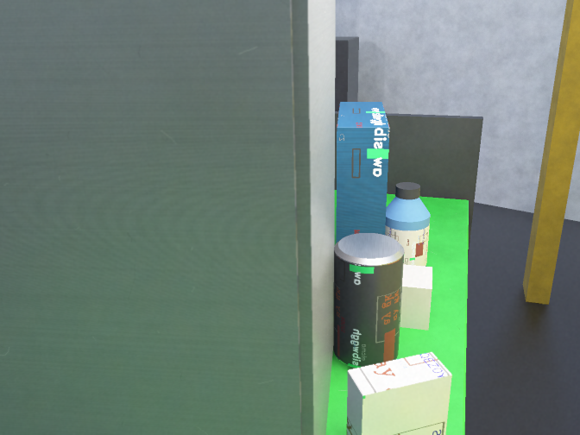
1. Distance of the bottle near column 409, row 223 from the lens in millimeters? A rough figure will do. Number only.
650
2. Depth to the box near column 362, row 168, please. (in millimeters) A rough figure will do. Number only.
604
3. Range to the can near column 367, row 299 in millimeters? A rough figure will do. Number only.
486
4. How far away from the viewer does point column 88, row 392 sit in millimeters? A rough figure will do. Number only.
312
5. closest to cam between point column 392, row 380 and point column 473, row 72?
point column 392, row 380
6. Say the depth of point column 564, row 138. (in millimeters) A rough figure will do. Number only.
1673
